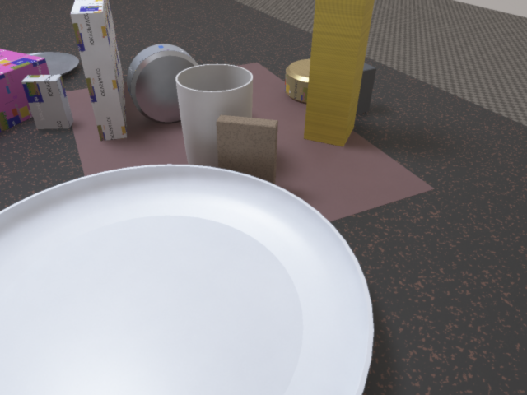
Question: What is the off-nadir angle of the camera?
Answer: 54°

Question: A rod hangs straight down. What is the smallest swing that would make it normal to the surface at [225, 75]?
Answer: 89°

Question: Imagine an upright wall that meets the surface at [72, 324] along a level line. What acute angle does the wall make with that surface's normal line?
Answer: 0°

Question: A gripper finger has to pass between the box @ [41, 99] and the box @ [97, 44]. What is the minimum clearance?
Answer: 1.3 in

